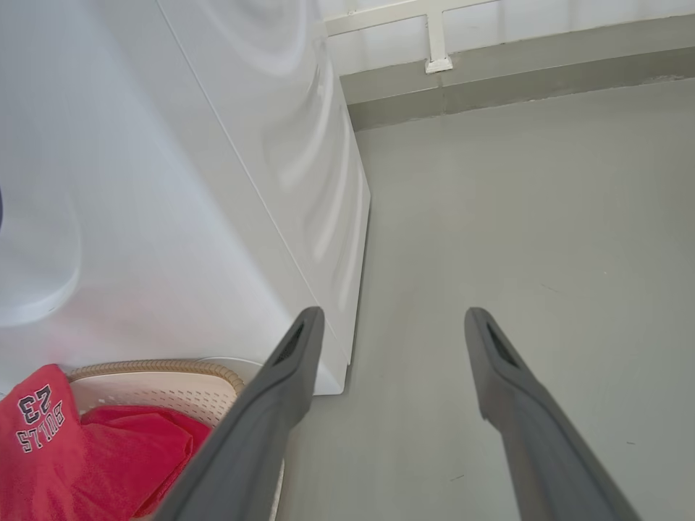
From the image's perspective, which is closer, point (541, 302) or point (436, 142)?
point (541, 302)

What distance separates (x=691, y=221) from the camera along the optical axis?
1.665 ft

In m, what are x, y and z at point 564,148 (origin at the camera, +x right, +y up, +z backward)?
(0.461, 0.240, -0.735)

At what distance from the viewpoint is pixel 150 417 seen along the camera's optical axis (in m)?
0.43

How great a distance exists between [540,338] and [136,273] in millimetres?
459

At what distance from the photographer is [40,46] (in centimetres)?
18.7

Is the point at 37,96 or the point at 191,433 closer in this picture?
the point at 37,96

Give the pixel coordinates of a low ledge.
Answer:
[571,65]

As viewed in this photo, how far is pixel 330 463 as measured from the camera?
411 millimetres

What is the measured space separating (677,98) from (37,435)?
1281 millimetres

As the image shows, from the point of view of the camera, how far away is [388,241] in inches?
26.38

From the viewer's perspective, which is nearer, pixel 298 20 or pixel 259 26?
pixel 259 26

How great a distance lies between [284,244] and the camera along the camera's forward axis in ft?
1.11

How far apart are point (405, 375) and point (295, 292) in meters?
0.21

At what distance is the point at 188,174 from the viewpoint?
0.23 meters

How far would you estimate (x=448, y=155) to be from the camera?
2.733ft

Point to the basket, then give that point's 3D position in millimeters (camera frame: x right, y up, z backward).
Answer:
(158, 370), at (-210, -123, -405)

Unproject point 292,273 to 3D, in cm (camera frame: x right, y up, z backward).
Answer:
(-5.3, -1.3, -34.8)

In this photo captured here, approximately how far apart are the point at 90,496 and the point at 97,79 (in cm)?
38.1
